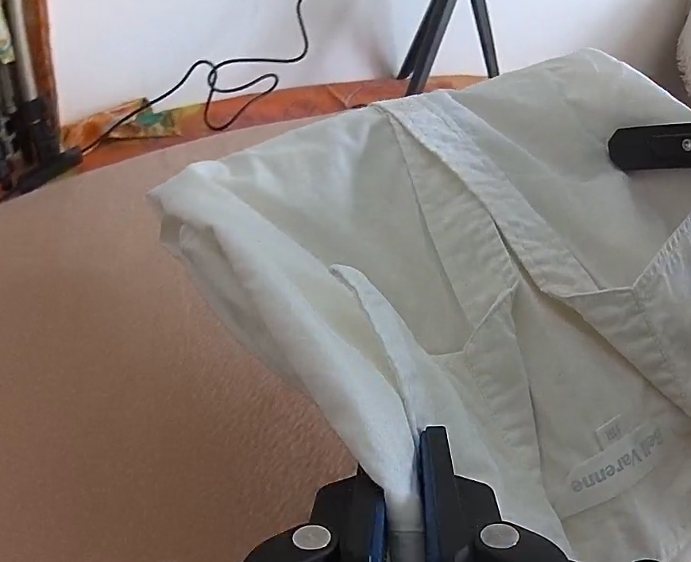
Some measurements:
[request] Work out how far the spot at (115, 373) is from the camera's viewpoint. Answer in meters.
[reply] ~0.251 m
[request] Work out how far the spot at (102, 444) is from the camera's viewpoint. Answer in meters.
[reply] ~0.220 m
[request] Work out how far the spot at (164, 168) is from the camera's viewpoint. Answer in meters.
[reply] ~0.397 m
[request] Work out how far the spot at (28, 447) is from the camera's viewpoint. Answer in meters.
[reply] ~0.216 m
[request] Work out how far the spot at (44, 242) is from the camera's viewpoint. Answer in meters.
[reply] ~0.332 m
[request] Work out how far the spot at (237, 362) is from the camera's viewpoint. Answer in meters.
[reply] ~0.259 m
